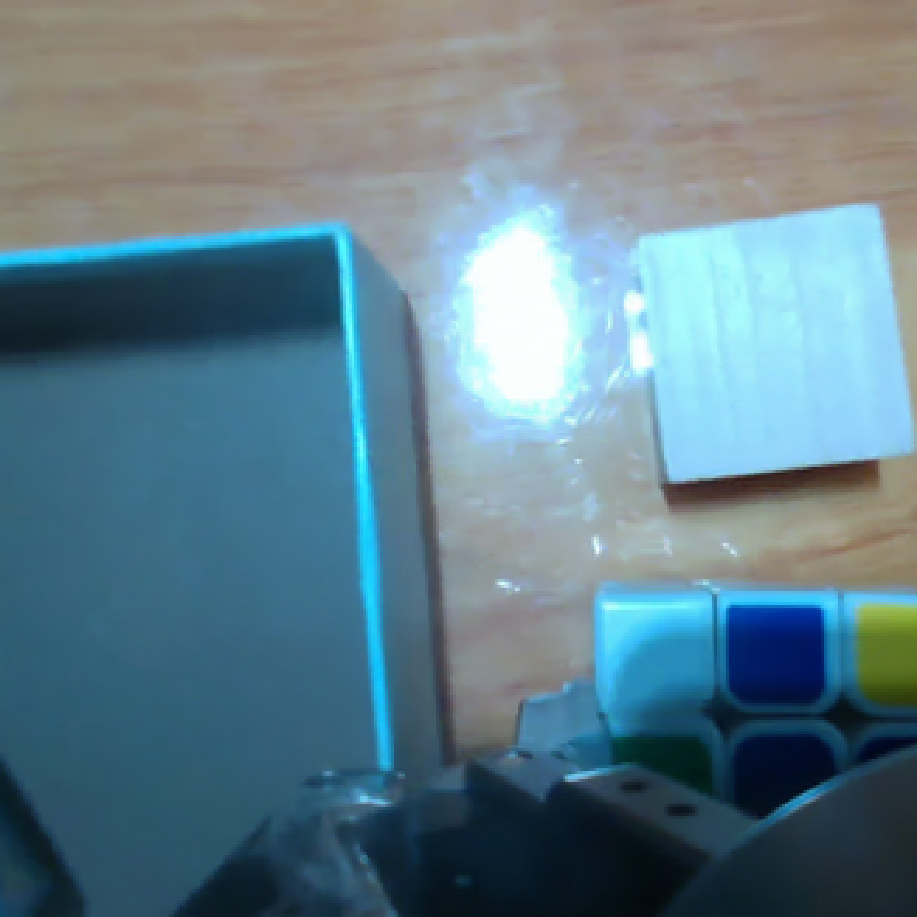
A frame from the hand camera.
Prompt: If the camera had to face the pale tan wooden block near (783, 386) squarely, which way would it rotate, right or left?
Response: right

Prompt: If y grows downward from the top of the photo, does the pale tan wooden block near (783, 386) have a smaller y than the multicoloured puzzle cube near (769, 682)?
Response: yes

